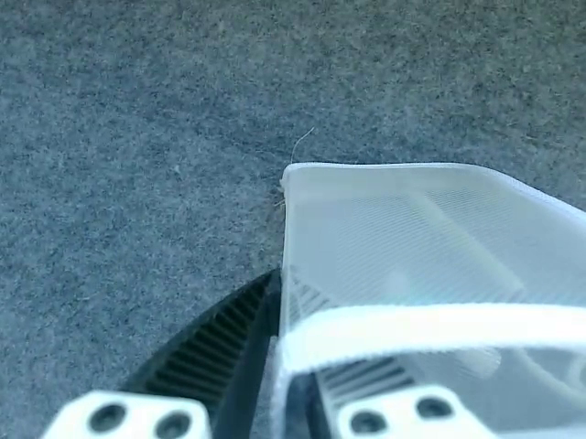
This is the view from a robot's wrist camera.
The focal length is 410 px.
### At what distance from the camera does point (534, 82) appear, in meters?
0.28

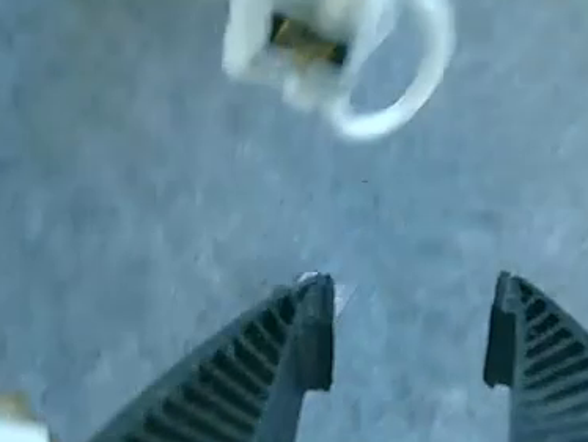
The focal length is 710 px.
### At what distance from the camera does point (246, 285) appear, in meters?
0.26

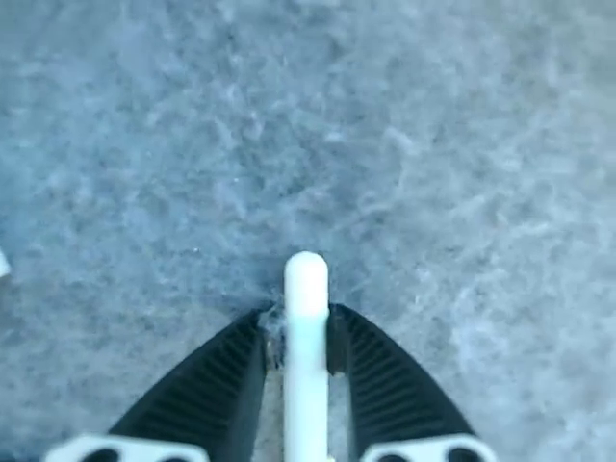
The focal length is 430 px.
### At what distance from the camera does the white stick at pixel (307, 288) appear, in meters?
0.13

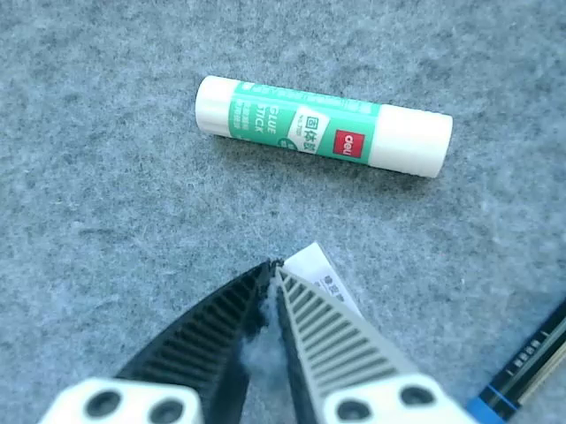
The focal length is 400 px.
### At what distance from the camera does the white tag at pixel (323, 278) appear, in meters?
0.14

